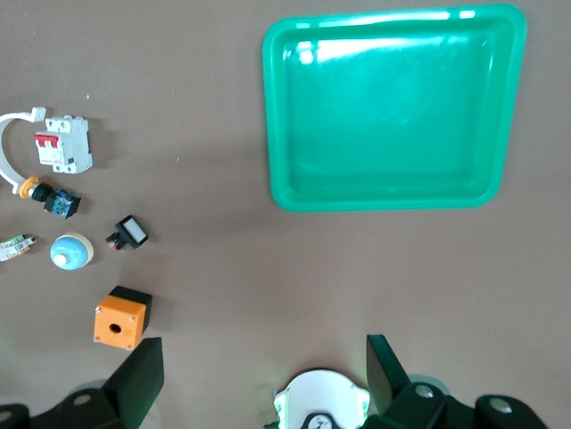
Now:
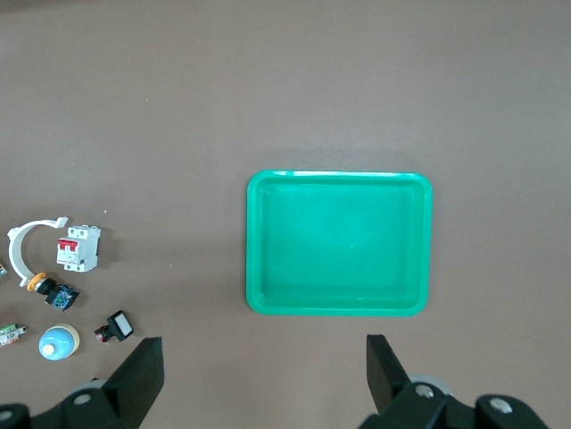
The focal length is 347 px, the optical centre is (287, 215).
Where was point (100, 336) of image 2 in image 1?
[112, 244]
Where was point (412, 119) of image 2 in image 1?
out of view
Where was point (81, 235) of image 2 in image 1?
[62, 128]
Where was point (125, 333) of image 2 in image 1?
[138, 240]
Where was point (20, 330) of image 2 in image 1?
[29, 240]
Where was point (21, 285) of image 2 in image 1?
[14, 192]
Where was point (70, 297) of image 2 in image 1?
[70, 203]
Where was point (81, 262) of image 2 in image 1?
[70, 161]
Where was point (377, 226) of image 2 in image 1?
[439, 92]
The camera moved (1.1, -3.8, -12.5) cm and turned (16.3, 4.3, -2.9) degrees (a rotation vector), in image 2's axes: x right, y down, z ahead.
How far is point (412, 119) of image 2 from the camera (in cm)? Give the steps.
In image 1: out of view, so can't triangulate
Depth ≈ 63.0 cm
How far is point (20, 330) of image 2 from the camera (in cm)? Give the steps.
In image 1: (29, 240)
Lens distortion: small
With the camera's turn undone = (29, 240) rotated by (-16.3, -4.3, 2.9) degrees = (-35, 333)
Disparity in x = -35 - 20 = -55 px
Pixels from centre = -35 - 287 = -322 px
Depth = (focal length * move right - pixels from centre * move ahead) / disparity = (347 * 1.1 - (-322) * (-12.5)) / (-55) = (381.7 - 4025) / (-55) = -3643.3 / (-55) = 66.2 cm
